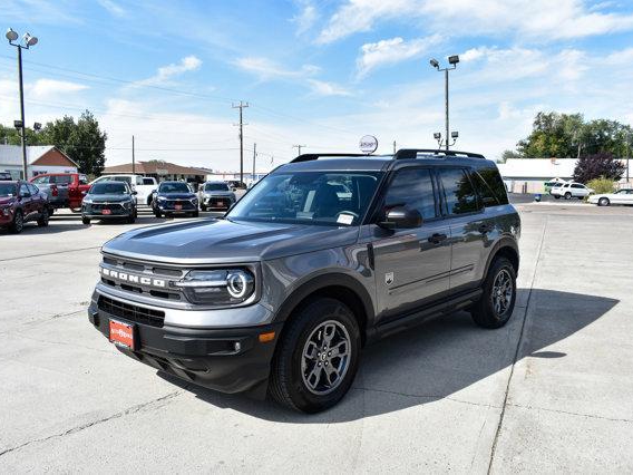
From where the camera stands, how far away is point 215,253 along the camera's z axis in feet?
11.0

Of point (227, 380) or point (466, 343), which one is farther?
point (466, 343)

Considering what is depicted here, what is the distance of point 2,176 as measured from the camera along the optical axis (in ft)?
86.2

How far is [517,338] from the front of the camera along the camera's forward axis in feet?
18.0

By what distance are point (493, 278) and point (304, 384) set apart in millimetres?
2911

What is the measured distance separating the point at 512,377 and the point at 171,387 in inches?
109

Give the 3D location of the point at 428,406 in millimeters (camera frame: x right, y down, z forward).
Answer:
(806, 1215, 3810)

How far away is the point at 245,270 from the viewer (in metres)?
3.31

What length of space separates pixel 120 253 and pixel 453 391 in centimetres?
267

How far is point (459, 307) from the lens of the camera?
16.8ft

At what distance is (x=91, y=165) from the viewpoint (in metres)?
76.6

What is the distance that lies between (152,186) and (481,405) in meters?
27.8

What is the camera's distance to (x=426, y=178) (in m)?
4.84

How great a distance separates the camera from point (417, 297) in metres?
4.52

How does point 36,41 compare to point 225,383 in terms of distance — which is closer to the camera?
point 225,383

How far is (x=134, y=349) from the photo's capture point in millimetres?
3512

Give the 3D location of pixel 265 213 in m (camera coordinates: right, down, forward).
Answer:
(-0.44, -0.21, 4.65)

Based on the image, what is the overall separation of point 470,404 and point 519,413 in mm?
337

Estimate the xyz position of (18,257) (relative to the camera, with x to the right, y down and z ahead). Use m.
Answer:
(-6.17, 0.40, 11.15)

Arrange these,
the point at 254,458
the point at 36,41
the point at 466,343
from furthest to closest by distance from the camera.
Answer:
the point at 36,41
the point at 466,343
the point at 254,458

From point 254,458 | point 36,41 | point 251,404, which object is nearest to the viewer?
point 254,458

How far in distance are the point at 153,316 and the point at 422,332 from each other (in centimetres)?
314

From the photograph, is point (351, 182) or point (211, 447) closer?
point (211, 447)
